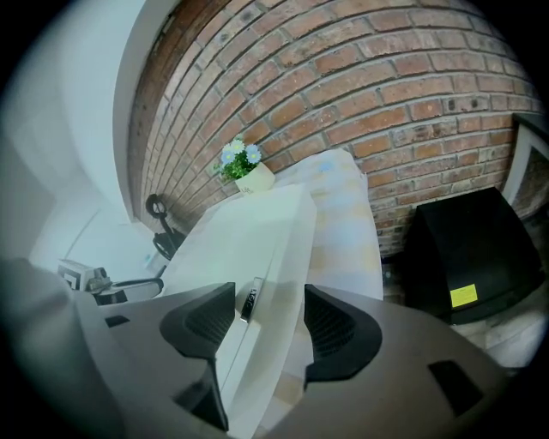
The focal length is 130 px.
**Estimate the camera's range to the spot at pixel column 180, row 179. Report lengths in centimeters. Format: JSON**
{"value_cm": 61.9}

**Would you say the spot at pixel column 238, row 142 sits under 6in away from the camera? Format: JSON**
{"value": false}

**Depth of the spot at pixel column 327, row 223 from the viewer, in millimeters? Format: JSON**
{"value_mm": 185}

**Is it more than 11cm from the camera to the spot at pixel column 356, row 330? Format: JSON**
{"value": false}

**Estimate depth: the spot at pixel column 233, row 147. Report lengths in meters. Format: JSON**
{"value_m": 0.290}

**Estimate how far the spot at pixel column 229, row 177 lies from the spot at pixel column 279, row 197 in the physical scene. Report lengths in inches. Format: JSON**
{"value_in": 11.6}

